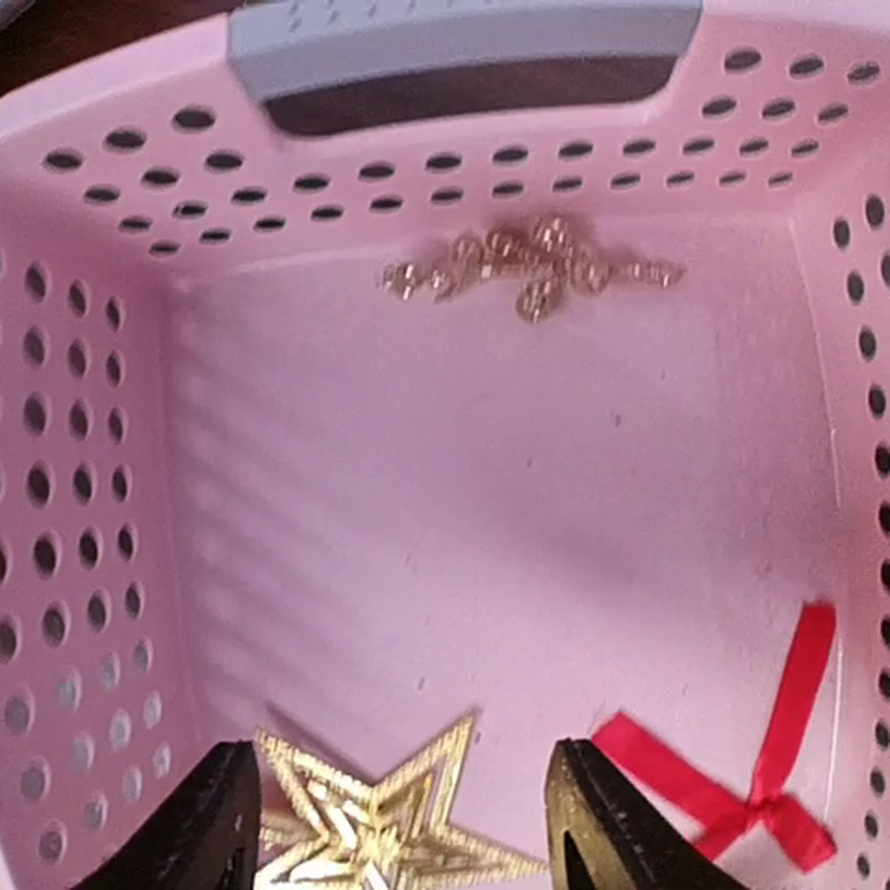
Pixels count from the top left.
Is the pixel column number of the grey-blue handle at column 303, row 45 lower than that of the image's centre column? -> yes
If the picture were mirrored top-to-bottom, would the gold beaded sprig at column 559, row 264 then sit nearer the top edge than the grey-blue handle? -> yes
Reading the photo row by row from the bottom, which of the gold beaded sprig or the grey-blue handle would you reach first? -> the gold beaded sprig
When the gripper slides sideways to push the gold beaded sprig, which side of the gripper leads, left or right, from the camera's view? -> right
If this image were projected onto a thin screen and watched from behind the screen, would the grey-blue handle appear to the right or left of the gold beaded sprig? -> right
